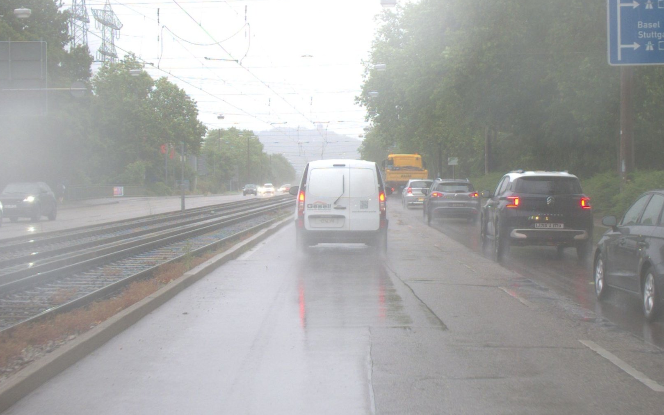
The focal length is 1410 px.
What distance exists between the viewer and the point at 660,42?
1527 inches

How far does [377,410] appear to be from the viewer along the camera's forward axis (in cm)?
919

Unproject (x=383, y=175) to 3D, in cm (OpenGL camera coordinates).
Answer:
(93, 58, -2552)

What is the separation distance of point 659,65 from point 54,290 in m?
22.7

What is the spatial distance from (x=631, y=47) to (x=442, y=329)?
26.6 metres

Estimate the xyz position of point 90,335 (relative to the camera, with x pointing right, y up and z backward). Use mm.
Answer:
(-2397, -1260, -13968)

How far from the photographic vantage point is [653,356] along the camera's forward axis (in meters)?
12.2

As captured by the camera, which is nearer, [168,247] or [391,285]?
[391,285]

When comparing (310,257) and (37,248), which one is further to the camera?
(37,248)

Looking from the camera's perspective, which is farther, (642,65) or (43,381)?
(642,65)

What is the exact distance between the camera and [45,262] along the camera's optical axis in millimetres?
27433

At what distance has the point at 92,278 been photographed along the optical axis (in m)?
23.2

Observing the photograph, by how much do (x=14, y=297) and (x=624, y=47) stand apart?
78.4 feet

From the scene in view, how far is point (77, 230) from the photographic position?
1704 inches

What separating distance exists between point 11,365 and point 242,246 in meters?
16.8

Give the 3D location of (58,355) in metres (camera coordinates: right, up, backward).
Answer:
(-2.36, -1.27, -12.15)

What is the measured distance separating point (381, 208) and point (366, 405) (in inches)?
637

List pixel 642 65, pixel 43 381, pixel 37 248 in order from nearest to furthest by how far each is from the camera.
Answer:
1. pixel 43 381
2. pixel 37 248
3. pixel 642 65

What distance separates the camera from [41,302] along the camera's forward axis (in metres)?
18.8

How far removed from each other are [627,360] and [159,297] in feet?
23.9

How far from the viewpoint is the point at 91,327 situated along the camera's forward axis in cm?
1431

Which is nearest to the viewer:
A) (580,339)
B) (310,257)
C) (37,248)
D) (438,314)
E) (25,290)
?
(580,339)

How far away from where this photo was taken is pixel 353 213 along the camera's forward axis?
25.4m
